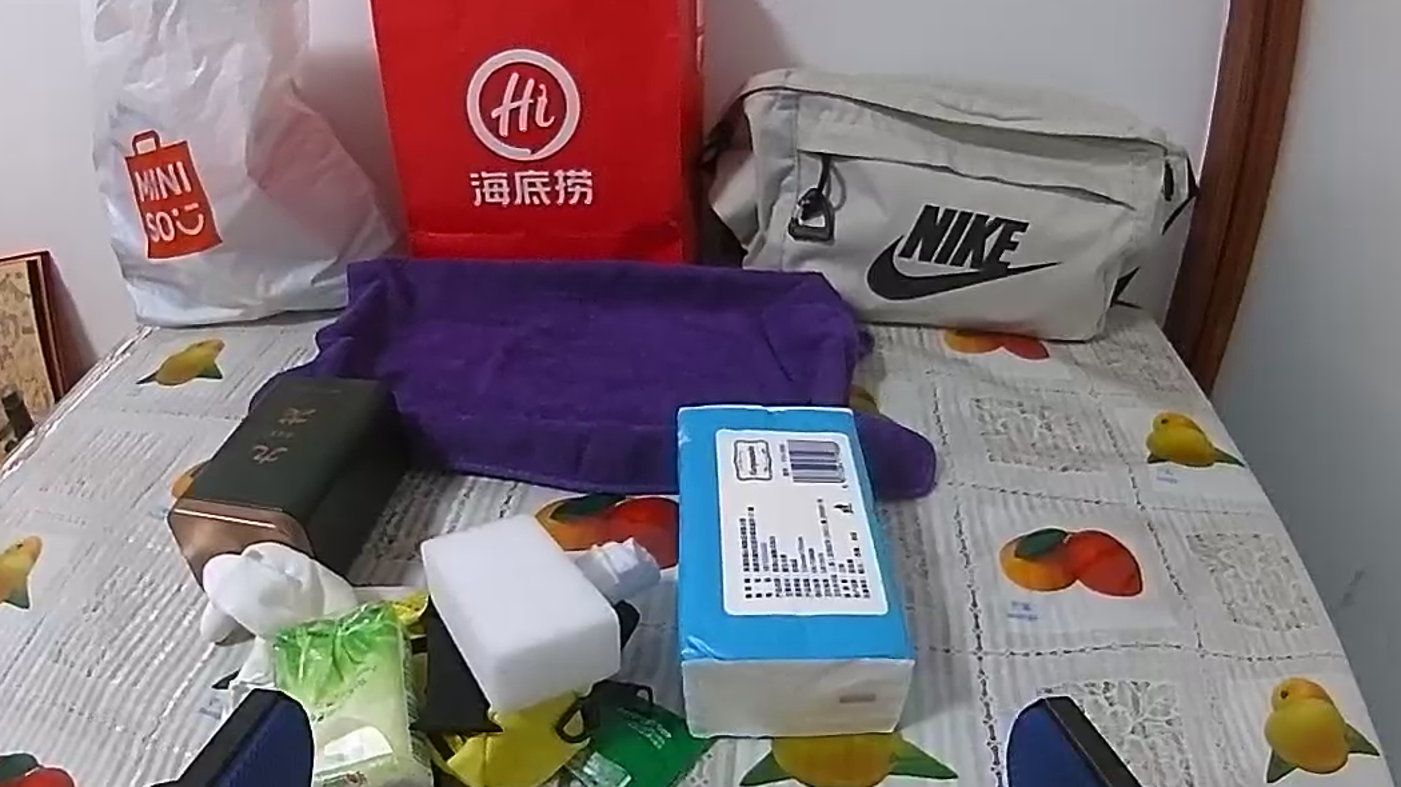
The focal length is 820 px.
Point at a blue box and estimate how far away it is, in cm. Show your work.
Location: (789, 600)
Endpoints: (679, 570), (891, 570)
Size in pixels = 891 - 679 = 212 px
Physical size: about 8.6 cm
Distance = focal length * physical size / size in pixels = 820 * 8.6 / 212 = 33.3 cm
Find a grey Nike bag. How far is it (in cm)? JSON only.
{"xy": [1004, 208], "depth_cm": 53.5}
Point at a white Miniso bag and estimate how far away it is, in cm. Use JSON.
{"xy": [240, 208], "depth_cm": 52.7}
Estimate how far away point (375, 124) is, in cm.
67.8
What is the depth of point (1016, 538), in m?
0.41
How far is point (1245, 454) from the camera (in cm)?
63.6
